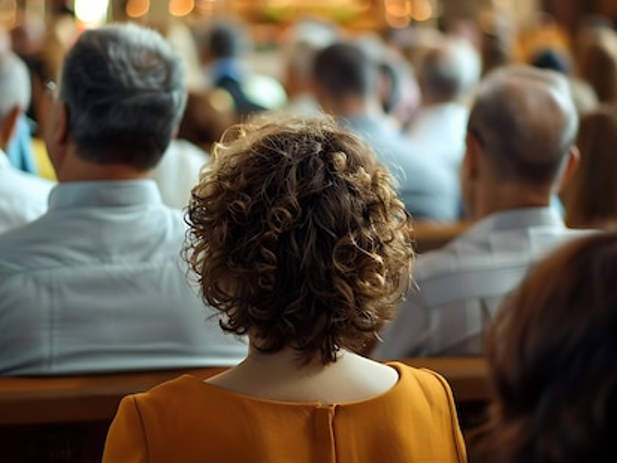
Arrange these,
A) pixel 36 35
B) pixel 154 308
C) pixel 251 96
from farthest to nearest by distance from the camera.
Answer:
1. pixel 36 35
2. pixel 251 96
3. pixel 154 308

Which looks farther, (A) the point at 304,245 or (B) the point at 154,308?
(B) the point at 154,308

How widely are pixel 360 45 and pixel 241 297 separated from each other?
14.5 ft

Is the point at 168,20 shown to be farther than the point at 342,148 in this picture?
Yes

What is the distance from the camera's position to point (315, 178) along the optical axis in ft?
6.41

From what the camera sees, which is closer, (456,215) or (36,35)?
(456,215)

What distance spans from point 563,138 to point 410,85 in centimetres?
756

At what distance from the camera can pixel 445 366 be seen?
2.81 metres

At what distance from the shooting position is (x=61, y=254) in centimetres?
294

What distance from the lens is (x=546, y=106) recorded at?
342 cm

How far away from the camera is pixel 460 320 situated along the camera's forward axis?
3.20 m

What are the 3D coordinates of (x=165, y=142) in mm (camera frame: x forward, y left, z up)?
(3168, 281, 174)

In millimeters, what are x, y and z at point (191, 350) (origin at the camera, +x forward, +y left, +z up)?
(2912, 209, -213)

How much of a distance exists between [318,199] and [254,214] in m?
0.08

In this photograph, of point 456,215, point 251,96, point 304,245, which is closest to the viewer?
point 304,245

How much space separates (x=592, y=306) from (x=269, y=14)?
57.1 ft

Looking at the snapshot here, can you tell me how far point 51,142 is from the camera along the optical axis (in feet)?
10.5

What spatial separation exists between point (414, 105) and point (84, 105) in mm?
8084

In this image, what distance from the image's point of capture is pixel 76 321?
2903 mm

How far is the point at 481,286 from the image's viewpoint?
3.22 metres

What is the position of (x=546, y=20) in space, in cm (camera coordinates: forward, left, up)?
(1773, -260, 231)

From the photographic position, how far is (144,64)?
126 inches

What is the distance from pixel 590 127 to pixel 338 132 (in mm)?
1952
